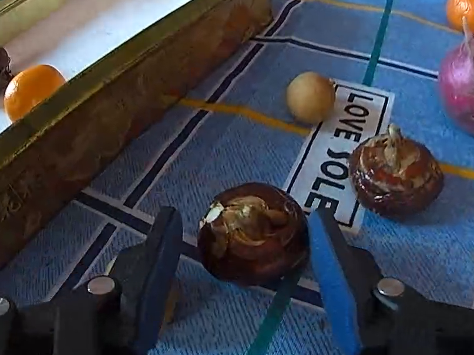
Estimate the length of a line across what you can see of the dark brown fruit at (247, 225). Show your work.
Physical span: about 3.6 cm
Edge pixels: (235, 187), (267, 282)
Apparent span = sqrt((267 - 235)^2 + (282 - 187)^2) = 100 px
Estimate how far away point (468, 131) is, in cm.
16.2
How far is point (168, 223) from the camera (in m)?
0.11
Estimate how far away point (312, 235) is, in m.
0.11
